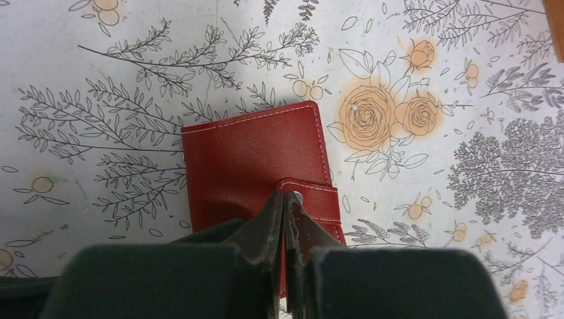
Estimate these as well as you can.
Measured at the fingertips, my distance to the red card holder at [255, 153] is 28mm.
